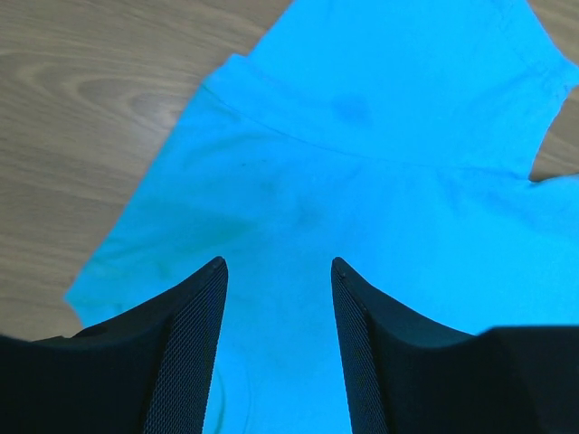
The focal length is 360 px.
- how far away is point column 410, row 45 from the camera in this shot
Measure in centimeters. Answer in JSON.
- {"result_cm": 20.9}
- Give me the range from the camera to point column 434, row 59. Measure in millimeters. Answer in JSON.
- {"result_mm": 212}
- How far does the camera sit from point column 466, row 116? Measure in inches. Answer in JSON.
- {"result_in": 8.6}
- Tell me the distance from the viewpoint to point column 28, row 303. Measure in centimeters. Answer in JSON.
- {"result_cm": 20.1}
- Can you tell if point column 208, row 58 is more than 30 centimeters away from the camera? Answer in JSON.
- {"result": false}
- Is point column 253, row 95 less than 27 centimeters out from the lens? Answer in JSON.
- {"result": true}
